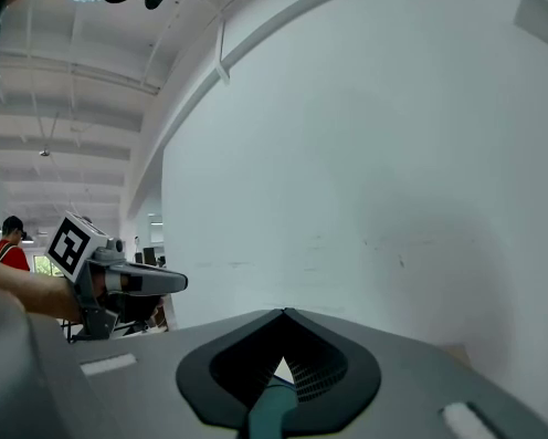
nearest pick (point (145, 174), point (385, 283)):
point (385, 283)
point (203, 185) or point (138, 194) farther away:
point (138, 194)
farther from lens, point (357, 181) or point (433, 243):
point (357, 181)
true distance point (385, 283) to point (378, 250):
8 cm
